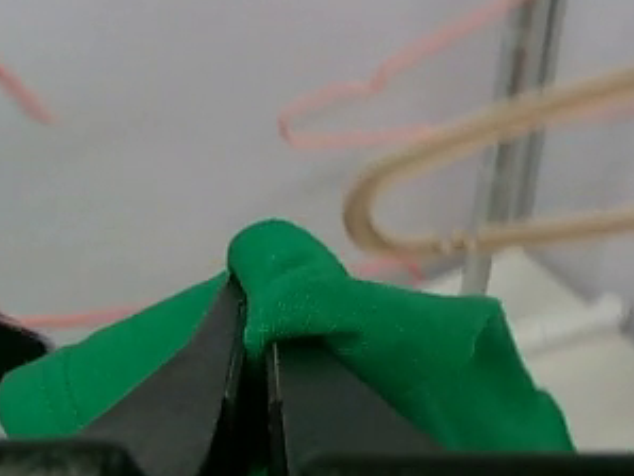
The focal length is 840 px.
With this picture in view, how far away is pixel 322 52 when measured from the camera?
2.402 ft

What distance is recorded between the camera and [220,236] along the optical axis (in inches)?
31.20

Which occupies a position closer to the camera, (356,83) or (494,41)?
(356,83)

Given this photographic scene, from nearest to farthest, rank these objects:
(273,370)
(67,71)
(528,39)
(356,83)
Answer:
(273,370) < (67,71) < (356,83) < (528,39)

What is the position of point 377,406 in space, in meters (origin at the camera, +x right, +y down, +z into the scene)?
(0.006, 0.017, 0.088)

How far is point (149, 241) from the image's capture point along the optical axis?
2.460 ft

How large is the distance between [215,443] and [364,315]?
0.139 feet

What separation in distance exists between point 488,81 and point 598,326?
0.279 meters

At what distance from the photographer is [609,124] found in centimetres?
82.4

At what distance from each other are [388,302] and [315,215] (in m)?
0.725

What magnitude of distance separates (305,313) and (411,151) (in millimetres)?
337

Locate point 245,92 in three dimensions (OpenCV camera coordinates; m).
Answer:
(-0.062, -0.127, 0.713)

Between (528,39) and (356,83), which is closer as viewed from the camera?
(356,83)

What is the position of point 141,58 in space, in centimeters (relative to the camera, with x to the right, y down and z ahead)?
(-13.8, -14.2, 64.1)

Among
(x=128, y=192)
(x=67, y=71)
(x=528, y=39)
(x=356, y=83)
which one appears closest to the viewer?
(x=67, y=71)

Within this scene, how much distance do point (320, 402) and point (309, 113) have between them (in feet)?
2.259

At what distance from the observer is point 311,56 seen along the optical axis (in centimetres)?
72.7

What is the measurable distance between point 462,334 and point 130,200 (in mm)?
620

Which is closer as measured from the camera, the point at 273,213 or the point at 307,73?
the point at 307,73

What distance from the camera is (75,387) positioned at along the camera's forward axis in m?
0.156

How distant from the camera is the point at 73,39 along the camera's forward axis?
0.602 meters

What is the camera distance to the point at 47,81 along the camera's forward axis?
612mm

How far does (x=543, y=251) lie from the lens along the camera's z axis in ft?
3.216
